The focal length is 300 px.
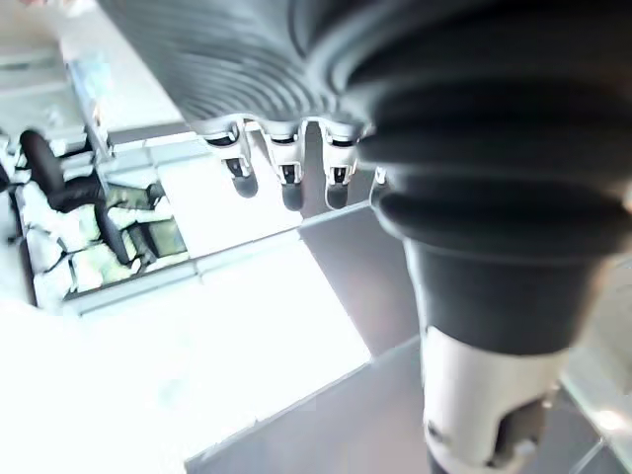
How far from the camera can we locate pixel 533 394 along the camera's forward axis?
68mm

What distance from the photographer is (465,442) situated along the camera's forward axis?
0.07 m

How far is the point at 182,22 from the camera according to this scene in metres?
0.06

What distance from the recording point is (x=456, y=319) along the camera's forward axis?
68 mm

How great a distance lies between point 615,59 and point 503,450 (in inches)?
3.19

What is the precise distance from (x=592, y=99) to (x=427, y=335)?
0.06 m

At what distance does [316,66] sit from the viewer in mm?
61

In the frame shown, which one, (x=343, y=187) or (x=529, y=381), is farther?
(x=343, y=187)

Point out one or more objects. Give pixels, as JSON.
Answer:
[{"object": "office chair", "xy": [59, 188]}]

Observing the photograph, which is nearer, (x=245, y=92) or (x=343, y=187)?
(x=245, y=92)

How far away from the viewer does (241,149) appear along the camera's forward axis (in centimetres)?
14.0

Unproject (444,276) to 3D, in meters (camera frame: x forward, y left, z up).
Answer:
(0.067, -0.027, -0.007)

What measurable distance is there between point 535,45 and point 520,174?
19mm

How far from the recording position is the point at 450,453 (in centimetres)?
7.7

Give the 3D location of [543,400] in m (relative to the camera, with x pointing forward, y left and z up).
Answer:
(0.069, -0.051, -0.036)

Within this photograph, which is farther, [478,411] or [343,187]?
[343,187]

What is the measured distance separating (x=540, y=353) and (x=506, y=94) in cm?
5.2

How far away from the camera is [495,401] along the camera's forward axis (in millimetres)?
68
